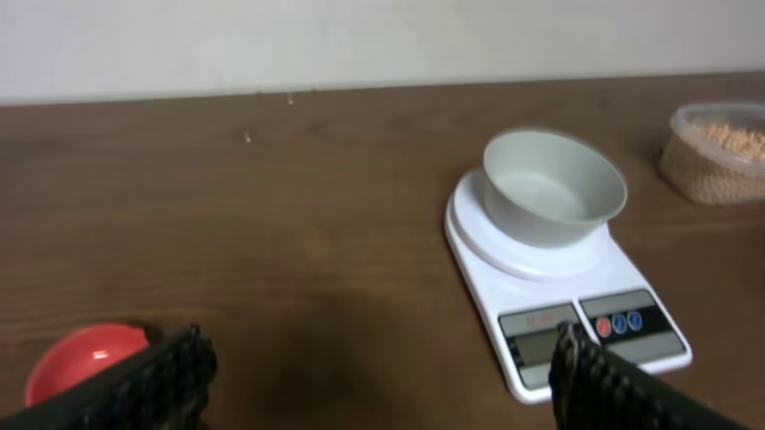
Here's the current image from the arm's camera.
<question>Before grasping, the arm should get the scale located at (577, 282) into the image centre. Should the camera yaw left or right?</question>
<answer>right</answer>
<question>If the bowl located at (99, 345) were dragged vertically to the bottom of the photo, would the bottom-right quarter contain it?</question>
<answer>no</answer>
